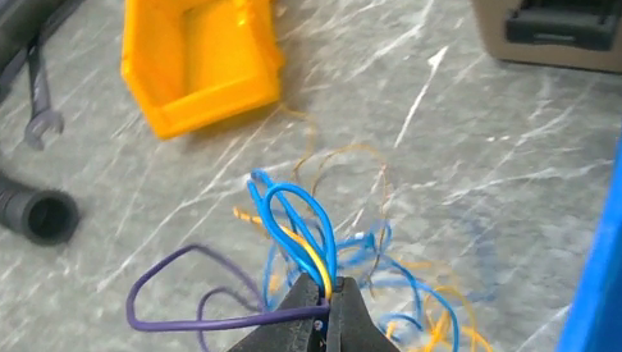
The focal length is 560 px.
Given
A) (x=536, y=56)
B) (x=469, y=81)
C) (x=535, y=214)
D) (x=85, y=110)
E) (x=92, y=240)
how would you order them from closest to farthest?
(x=535, y=214)
(x=536, y=56)
(x=469, y=81)
(x=92, y=240)
(x=85, y=110)

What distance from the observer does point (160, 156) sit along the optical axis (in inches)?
21.25

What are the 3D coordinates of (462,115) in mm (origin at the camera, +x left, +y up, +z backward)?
(-119, 47, -430)

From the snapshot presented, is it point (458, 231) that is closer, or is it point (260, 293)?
point (458, 231)

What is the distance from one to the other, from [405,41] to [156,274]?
293 millimetres

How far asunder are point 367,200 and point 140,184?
0.230 m

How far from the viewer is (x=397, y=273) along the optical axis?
394mm

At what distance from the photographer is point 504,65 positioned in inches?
17.08

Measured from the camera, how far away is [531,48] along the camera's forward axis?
396mm

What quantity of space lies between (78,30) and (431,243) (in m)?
0.512

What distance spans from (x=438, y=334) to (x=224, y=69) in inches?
12.92

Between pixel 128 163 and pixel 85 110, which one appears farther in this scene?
pixel 85 110

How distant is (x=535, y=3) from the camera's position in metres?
0.285

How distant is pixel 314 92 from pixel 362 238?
5.90 inches

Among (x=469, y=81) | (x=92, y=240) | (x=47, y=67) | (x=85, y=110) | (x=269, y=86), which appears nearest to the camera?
(x=469, y=81)

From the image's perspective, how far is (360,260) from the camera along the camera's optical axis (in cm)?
41.0

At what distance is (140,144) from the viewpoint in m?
0.560

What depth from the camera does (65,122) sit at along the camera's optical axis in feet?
2.031

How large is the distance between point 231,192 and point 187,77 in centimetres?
14.7

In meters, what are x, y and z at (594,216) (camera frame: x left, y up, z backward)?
(-0.189, -0.027, -0.356)

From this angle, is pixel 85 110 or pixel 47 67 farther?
pixel 47 67

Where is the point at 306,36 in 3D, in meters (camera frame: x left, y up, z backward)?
(0.003, 0.130, -0.534)

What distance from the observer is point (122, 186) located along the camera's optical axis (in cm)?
54.4
